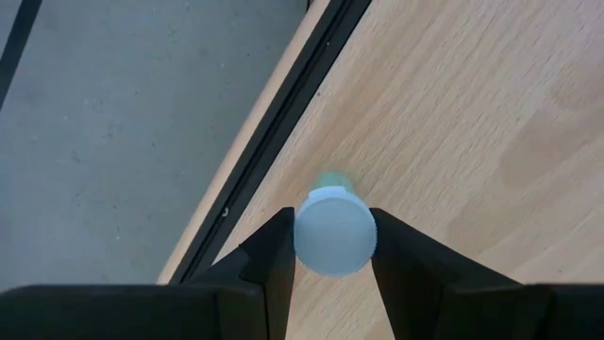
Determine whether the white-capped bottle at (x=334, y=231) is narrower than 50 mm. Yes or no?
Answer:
yes
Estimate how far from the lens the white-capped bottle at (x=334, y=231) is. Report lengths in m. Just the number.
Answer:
0.093
